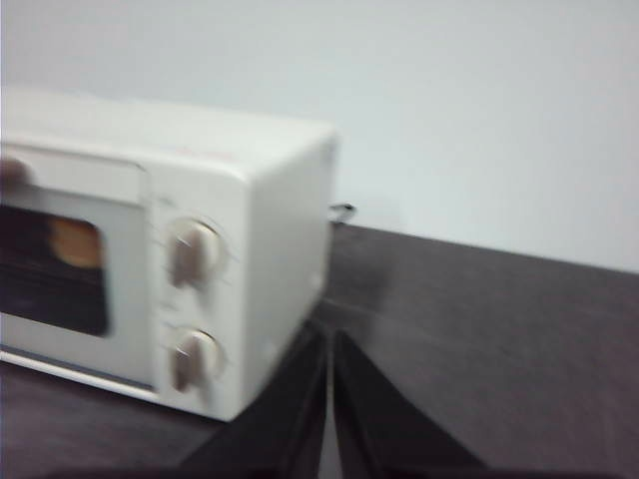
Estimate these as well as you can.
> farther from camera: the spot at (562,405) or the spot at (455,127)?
The spot at (455,127)
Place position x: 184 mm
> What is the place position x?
184 mm
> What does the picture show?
A white oven-like appliance with two knobs sits on a dark surface in front of a pale wall.
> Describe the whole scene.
A white box-shaped appliance with a dark window and two round knobs stands on the left of a dark surface. Something orange-brown shows through its window, and the wall behind is plain and pale. The right side of the surface looks empty, and dark gripper parts show at the bottom edge.
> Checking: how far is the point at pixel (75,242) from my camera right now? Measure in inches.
11.8in
